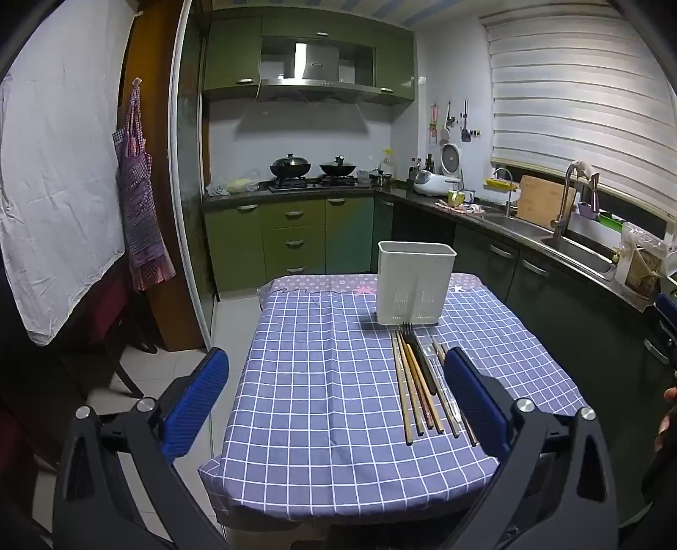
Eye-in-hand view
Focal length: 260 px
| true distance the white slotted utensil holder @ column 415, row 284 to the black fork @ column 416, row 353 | 129 millimeters |
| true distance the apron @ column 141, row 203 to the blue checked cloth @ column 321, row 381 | 1116 millimeters |
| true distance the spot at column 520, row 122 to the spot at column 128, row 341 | 3067 millimeters |
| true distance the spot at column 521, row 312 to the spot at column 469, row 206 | 731 millimeters |
